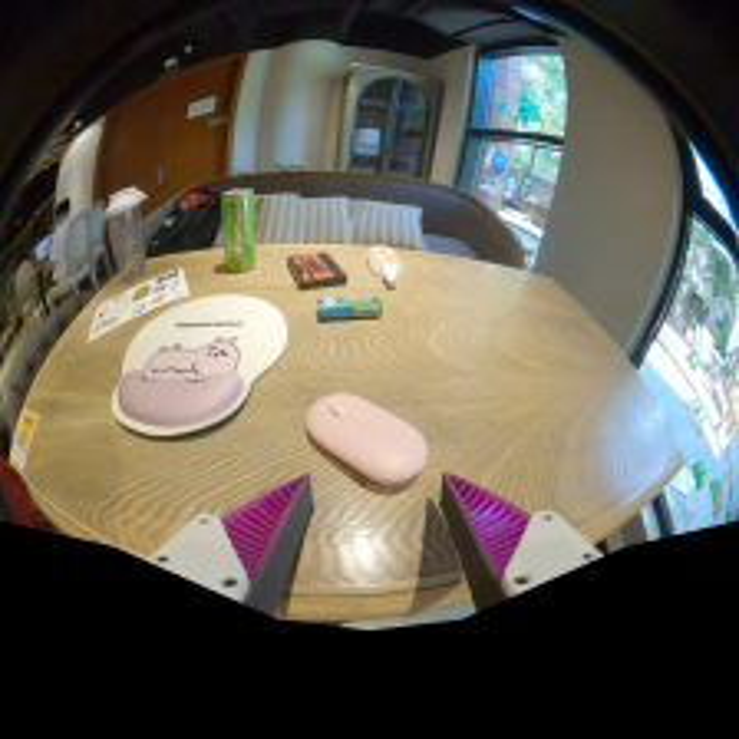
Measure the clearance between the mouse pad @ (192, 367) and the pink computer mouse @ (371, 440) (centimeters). 6.6
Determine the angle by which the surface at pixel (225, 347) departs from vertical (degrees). 89
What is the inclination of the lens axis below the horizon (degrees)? 43
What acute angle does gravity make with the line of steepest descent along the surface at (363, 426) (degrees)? 86
